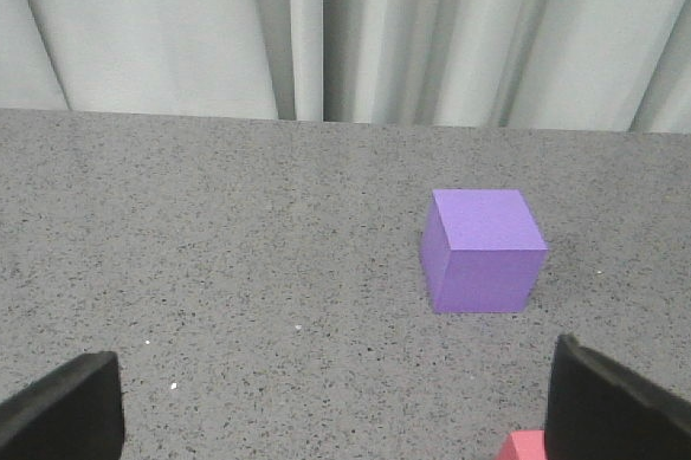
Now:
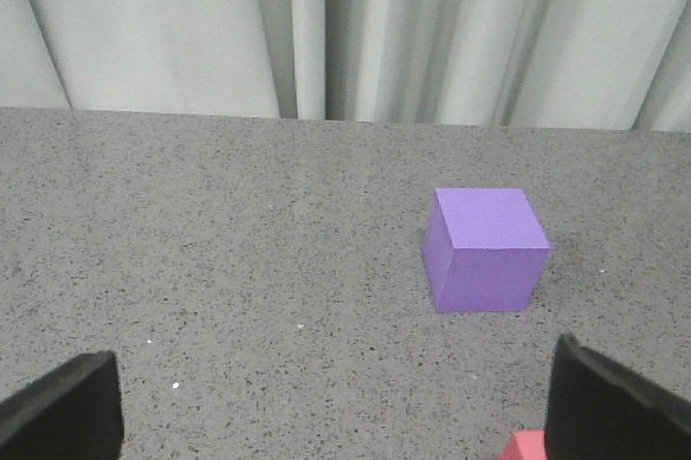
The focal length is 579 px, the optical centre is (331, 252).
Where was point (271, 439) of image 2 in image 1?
[269, 439]
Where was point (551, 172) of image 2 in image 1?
[549, 173]
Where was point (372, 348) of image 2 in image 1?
[369, 348]
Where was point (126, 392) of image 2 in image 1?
[124, 392]
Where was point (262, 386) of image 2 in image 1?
[259, 386]
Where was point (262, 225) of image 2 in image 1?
[260, 226]
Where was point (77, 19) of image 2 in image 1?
[76, 21]
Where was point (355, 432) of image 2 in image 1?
[352, 432]
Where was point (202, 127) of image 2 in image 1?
[201, 128]
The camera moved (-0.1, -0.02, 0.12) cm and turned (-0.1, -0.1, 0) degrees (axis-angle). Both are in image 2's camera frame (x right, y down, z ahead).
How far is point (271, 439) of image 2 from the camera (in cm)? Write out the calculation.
Same point in image 1: (269, 439)
Lens distortion: small
Without the rotation = (269, 439) rotated by (0.1, 0.1, 0) degrees = (270, 438)
Shift in x = 270 − 271 = -1 px, too small to triangulate
Estimated depth ≈ 32.1 cm
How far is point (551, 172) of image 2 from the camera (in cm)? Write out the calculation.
Same point in image 1: (549, 173)
Lens distortion: small
Without the rotation = (549, 173) rotated by (0.1, 0.1, 0) degrees = (550, 172)
Shift in x = 550 − 551 = -1 px, too small to triangulate
Estimated depth ≈ 52.1 cm
